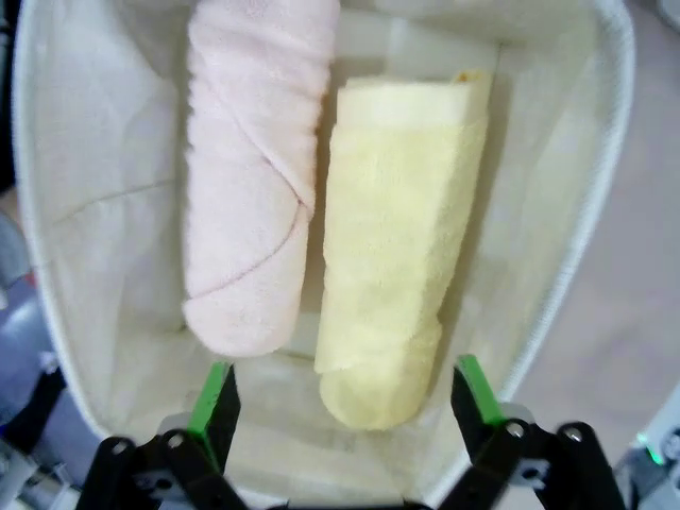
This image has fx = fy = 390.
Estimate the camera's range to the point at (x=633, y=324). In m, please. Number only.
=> 0.272
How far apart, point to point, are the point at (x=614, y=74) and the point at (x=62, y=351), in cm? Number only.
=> 26.4
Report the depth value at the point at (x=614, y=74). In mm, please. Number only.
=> 87
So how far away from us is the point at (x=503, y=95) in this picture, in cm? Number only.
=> 19.8
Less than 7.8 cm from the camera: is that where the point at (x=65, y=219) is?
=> No.
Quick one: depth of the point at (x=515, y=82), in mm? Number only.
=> 188
